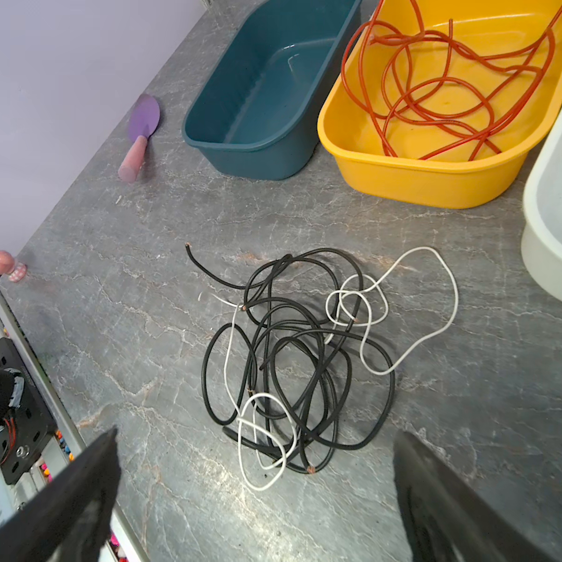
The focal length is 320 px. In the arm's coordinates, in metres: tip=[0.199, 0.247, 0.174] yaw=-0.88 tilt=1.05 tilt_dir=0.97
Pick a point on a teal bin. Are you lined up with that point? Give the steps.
Teal bin: pixel (251, 118)
Going straight down, the gripper lands at: (351, 458)
Offset right in the image: about -0.072 m
Offset up in the image: about 0.382 m
Image right, in the arm's axes = (cos(yaw), sin(yaw)) = (cos(-0.88), sin(-0.88)) = (0.637, -0.771)
Image up, in the arm's axes = (-sin(yaw), cos(yaw)) = (0.771, 0.637)
Move = offset right * image right + offset up * image up = -0.072 * (0.637, -0.771) + 0.382 * (0.771, 0.637) = (0.249, 0.299) m
Target = tip + move = (0.199, 0.247) + (0.249, 0.299) = (0.448, 0.546) m
Distance to move = sqrt(0.249^2 + 0.299^2) = 0.389 m
Lined up (within 0.02 m)? 0.389 >= 0.02, so no
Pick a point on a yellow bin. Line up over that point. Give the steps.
Yellow bin: pixel (498, 26)
Going straight down, the gripper lands at: (351, 458)
Offset right in the image: about 0.201 m
Offset up in the image: about 0.350 m
Image right, in the arm's axes = (cos(yaw), sin(yaw)) = (cos(-0.88), sin(-0.88)) = (0.637, -0.771)
Image up, in the arm's axes = (-sin(yaw), cos(yaw)) = (0.771, 0.637)
Move = offset right * image right + offset up * image up = 0.201 * (0.637, -0.771) + 0.350 * (0.771, 0.637) = (0.398, 0.068) m
Target = tip + move = (0.199, 0.247) + (0.398, 0.068) = (0.597, 0.315) m
Distance to move = sqrt(0.398^2 + 0.068^2) = 0.404 m
Lined up before moving (within 0.02 m)? 0.404 >= 0.02, so no
